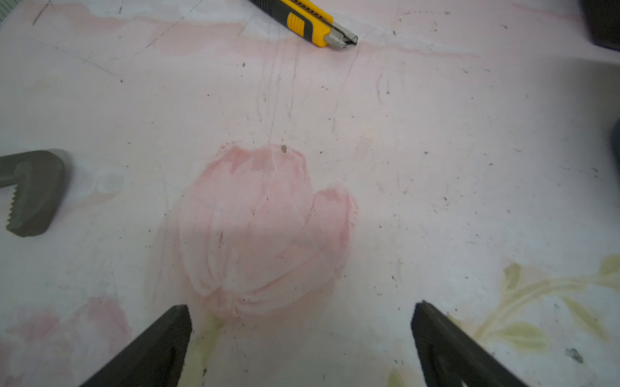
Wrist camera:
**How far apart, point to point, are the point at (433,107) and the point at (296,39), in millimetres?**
134

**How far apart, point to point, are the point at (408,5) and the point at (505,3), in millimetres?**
120

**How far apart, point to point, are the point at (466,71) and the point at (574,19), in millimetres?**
178

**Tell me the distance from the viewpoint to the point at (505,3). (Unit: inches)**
10.7

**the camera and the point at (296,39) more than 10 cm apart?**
Yes

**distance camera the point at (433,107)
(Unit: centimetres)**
20.1

